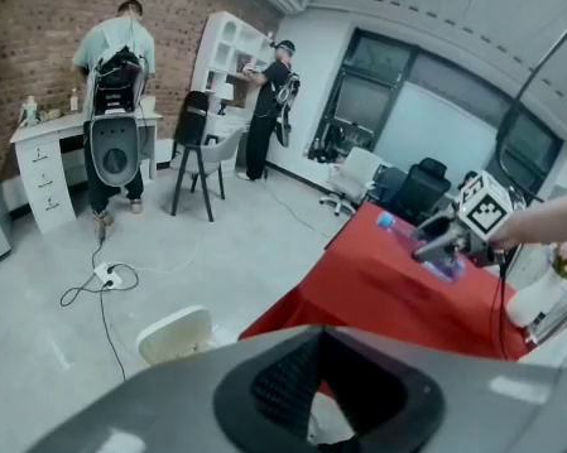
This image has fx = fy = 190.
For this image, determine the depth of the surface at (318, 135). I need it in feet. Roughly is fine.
~10 ft
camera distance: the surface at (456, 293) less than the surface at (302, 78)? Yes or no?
Yes
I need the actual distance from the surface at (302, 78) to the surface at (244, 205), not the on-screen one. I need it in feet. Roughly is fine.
~7 ft
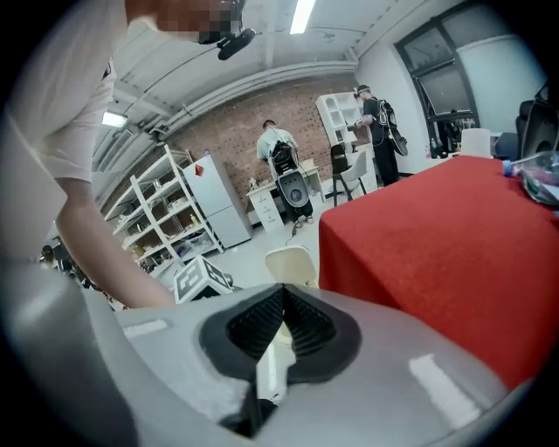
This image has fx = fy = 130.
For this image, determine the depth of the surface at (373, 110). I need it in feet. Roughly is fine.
~4 ft
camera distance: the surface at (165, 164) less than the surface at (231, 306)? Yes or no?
No
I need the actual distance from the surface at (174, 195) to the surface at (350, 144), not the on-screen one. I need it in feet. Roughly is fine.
~12 ft
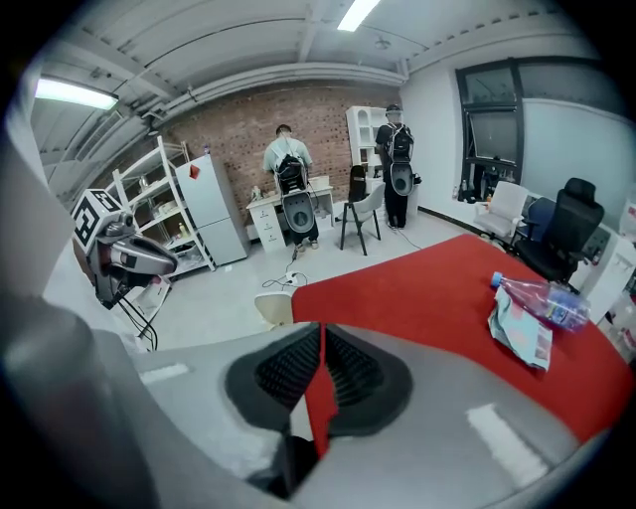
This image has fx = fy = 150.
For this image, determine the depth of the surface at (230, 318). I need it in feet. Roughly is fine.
~4 ft
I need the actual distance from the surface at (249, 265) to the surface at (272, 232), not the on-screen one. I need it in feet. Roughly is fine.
~2 ft
